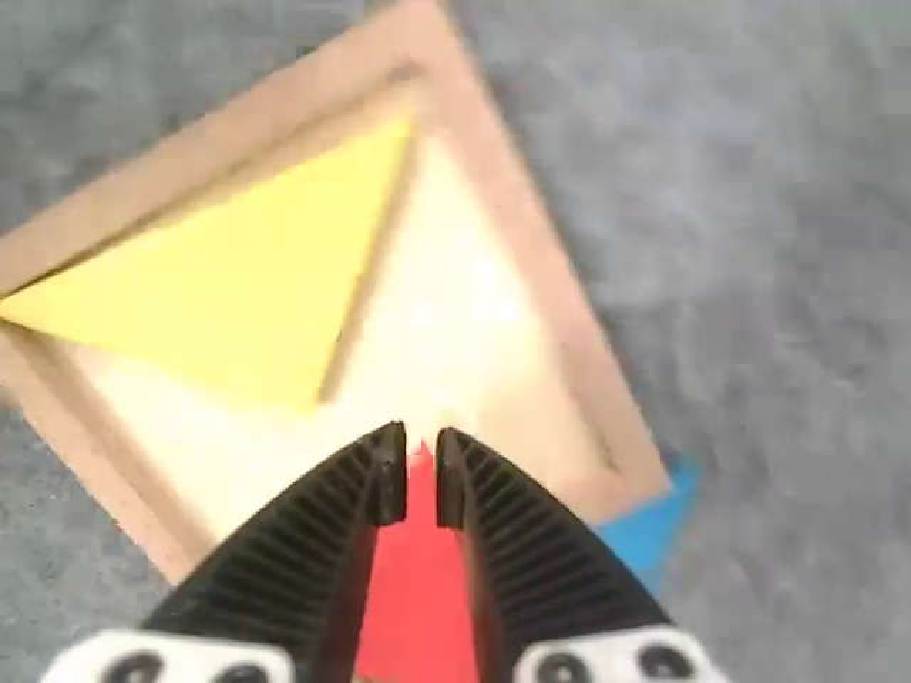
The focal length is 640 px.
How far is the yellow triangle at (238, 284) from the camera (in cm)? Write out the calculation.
Actual size ≈ 4.9 cm
Edge pixels: (197, 200), (300, 410)
Size in pixels = sqrt((300 - 197)^2 + (410 - 200)^2) = 234 px
Distance = focal length * actual size / size in pixels = 640 * 4.9 / 234 = 13.4 cm
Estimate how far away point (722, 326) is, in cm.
15.5
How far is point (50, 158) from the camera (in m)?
0.136
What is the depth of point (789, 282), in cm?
15.2
